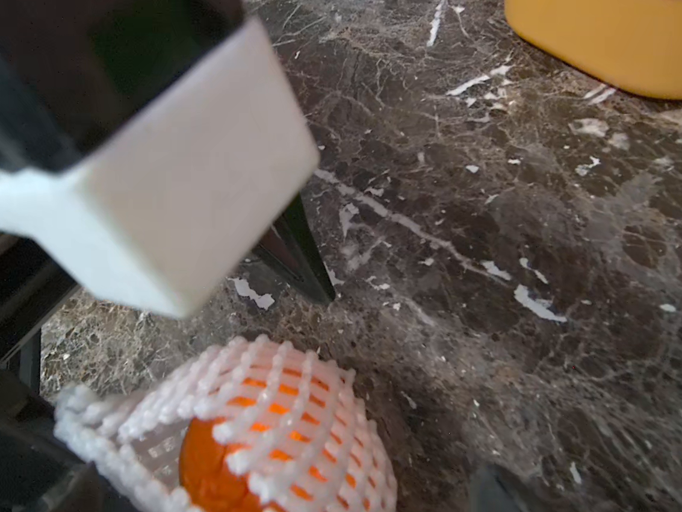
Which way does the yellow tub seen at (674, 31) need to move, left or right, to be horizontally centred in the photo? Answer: left
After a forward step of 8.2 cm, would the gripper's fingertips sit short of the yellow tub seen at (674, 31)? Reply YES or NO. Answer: YES
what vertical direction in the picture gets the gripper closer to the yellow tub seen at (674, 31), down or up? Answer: up
